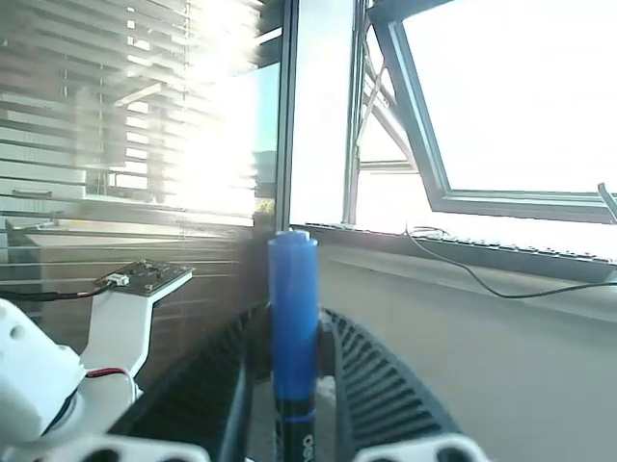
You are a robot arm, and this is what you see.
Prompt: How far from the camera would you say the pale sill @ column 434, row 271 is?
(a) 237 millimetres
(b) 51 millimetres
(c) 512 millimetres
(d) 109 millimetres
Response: c

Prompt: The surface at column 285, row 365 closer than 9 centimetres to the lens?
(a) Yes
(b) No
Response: b

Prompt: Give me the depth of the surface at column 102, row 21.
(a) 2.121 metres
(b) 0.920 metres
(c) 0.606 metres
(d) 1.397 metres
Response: c

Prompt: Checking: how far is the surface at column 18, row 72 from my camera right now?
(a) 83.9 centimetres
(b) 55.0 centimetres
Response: b

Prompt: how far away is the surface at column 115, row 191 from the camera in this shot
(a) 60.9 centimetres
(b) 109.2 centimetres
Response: a

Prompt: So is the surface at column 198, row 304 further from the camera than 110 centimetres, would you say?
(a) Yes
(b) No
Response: b

